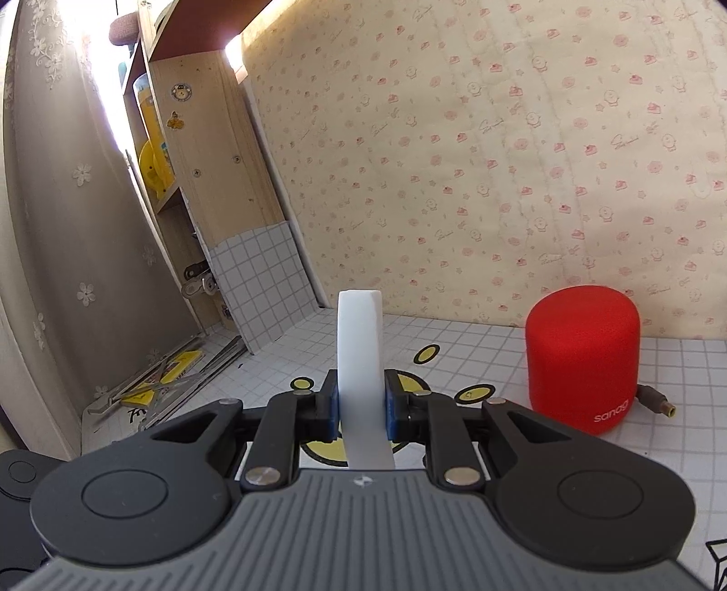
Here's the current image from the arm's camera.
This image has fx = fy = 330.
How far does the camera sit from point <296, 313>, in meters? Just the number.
0.504
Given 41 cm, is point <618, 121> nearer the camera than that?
Yes.
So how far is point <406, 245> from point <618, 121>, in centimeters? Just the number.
25.4
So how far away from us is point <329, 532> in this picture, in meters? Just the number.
0.043
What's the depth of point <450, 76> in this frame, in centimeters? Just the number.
23.1
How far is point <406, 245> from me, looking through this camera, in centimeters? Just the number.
37.2
